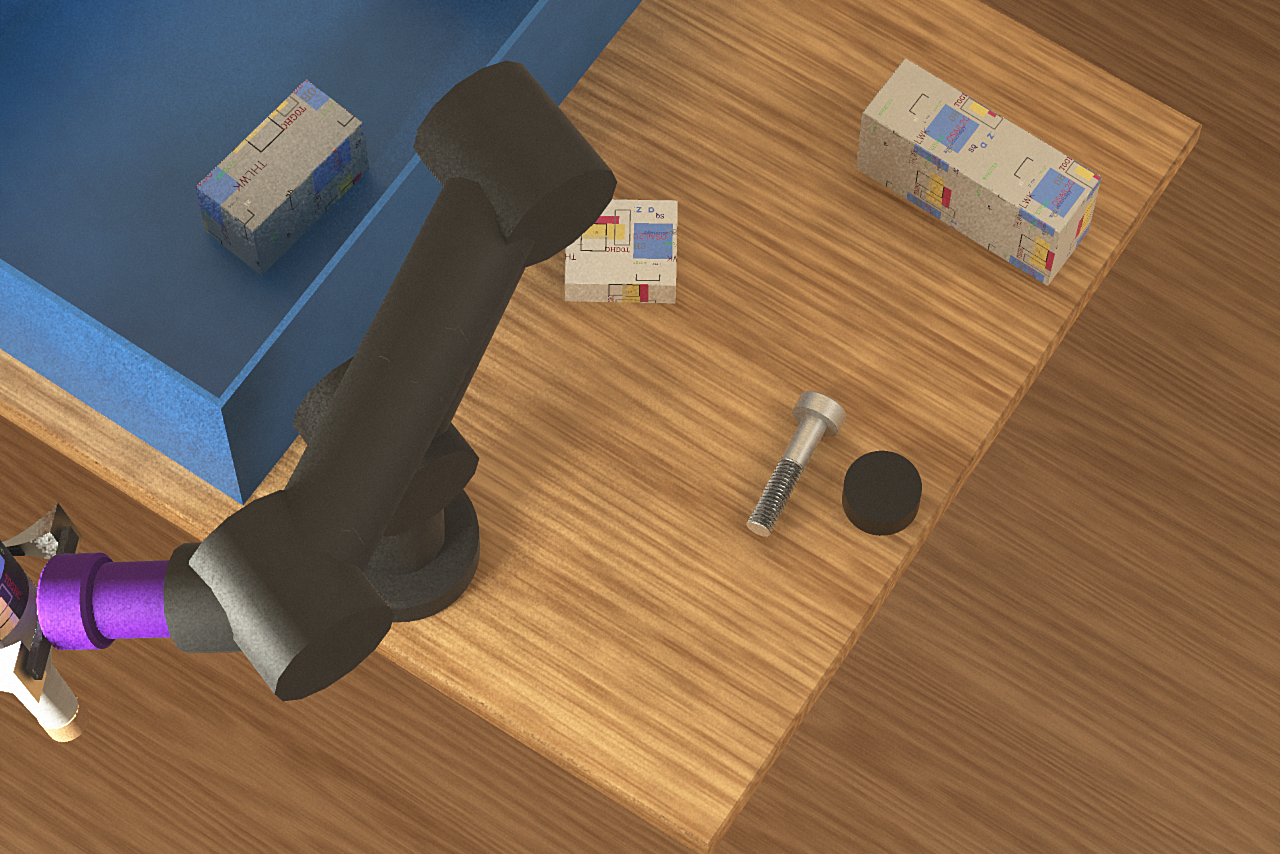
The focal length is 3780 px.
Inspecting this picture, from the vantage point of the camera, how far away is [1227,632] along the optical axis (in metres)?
3.614

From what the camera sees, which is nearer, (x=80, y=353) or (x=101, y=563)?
(x=101, y=563)

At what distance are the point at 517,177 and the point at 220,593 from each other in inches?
12.38

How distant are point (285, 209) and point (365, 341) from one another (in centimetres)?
50.0

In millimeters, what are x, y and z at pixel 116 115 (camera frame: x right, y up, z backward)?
(-405, 241, -2922)

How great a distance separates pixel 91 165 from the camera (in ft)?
9.527

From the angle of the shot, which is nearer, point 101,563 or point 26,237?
point 101,563

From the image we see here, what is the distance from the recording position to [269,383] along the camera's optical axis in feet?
8.840

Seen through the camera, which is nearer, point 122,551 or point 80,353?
point 80,353

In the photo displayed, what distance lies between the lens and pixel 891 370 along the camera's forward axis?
2.837 m

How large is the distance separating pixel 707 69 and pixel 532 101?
23.66 inches

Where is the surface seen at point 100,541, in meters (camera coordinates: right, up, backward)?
(-0.521, -0.111, -3.649)

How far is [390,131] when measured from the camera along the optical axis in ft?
9.571

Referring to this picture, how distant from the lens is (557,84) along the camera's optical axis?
289.9 cm

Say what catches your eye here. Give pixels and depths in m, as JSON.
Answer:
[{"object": "bolt", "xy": [796, 456], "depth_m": 2.776}, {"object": "box", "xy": [283, 177], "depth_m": 2.817}]

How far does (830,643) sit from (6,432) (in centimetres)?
122.6

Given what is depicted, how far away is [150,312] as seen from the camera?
9.356 ft

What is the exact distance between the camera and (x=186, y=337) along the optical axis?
2.843m
